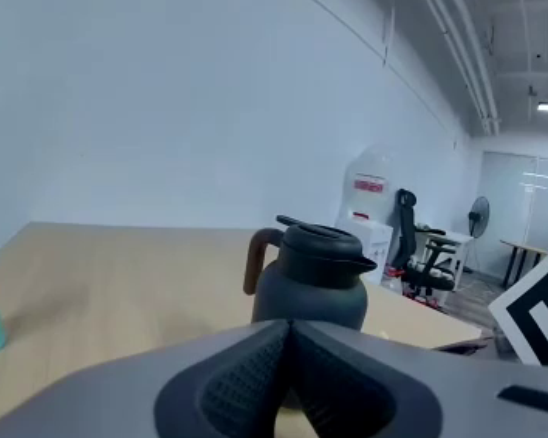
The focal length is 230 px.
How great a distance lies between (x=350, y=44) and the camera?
4.511 feet

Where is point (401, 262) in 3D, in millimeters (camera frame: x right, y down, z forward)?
(1247, 439, 2104)

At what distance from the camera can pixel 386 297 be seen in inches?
24.47

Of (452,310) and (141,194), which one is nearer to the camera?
(141,194)

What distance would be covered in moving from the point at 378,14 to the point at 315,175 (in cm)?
160.7

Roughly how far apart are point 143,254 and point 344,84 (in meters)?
1.552

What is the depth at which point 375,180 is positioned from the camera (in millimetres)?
1468

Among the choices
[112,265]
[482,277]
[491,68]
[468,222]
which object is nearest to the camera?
[112,265]

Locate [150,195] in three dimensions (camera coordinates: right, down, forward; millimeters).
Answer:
(-516, -93, 927)

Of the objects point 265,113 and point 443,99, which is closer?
point 265,113

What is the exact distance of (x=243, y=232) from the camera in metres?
1.125

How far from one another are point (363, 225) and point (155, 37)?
59.53 inches

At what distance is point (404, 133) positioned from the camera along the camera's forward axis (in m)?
2.022

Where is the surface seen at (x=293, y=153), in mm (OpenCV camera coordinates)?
(109, -372, 1302)

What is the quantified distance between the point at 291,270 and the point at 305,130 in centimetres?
122.5

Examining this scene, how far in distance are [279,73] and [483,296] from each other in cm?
425.0

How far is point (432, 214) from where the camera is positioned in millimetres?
2924

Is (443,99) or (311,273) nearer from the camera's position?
(311,273)

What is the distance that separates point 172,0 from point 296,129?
2.935 ft

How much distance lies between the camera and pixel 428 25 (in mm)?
2010

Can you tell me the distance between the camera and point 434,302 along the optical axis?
2.108m

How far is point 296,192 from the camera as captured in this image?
54.17 inches

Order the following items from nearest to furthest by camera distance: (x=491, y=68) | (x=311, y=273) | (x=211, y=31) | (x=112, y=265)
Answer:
(x=311, y=273), (x=112, y=265), (x=211, y=31), (x=491, y=68)
